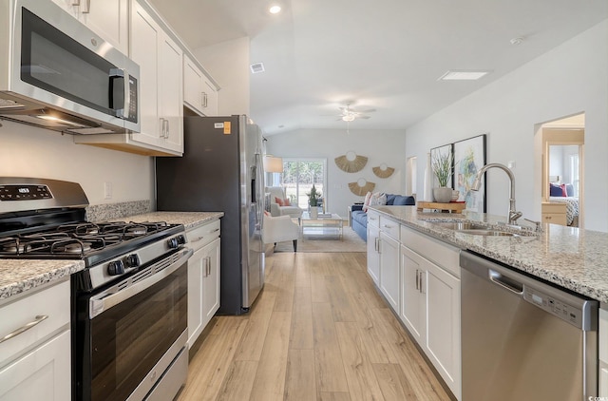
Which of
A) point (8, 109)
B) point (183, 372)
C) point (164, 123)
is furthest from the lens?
point (164, 123)

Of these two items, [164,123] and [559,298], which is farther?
[164,123]

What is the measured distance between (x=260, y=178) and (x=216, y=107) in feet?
3.24

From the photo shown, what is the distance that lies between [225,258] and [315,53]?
9.61 feet

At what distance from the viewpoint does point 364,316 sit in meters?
2.58

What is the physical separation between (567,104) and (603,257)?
3.47 metres

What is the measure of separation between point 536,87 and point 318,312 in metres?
4.05

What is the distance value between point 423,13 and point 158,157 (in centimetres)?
287

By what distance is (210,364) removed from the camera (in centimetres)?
190

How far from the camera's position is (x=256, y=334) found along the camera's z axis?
7.47ft

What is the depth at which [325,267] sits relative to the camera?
4.07 m

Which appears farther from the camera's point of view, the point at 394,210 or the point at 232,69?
the point at 232,69

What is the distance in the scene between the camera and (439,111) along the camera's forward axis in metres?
6.93

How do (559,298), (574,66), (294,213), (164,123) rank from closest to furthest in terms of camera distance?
(559,298) → (164,123) → (574,66) → (294,213)

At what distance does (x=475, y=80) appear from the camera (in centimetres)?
488

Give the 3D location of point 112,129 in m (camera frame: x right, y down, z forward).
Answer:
(-1.02, -0.38, 1.63)

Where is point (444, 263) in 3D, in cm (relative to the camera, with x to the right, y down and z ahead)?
(71, 32, 155)

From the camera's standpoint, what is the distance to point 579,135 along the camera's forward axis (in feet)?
16.9

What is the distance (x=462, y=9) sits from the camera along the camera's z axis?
2945mm

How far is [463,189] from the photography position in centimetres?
586

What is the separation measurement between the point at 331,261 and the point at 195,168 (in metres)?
2.50

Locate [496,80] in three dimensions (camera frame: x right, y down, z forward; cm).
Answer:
(303, -189, 482)
